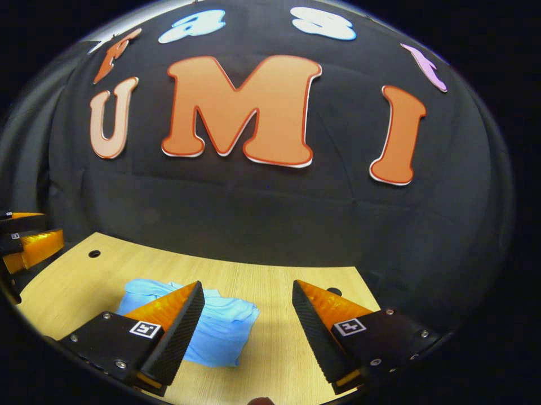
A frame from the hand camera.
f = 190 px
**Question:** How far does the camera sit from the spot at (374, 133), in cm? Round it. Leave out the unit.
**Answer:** 35

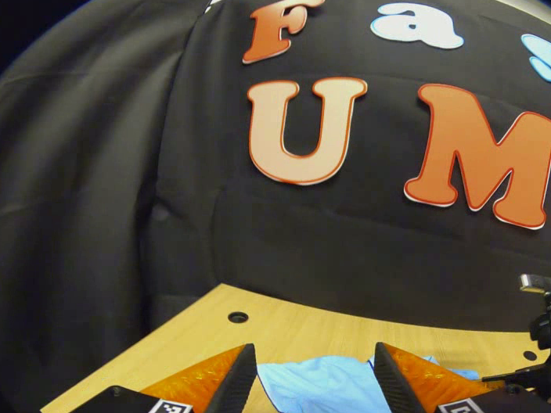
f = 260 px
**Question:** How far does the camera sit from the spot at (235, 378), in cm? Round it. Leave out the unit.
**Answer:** 10

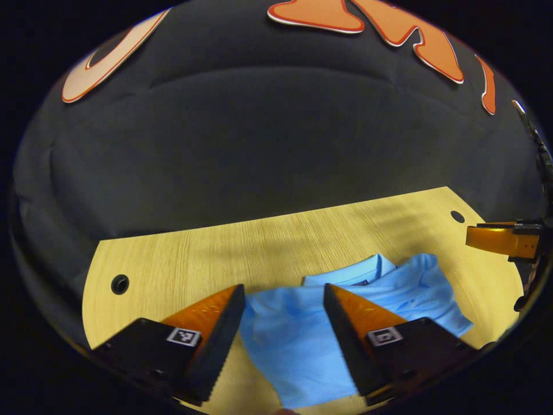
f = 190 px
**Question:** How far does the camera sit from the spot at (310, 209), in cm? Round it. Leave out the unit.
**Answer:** 39

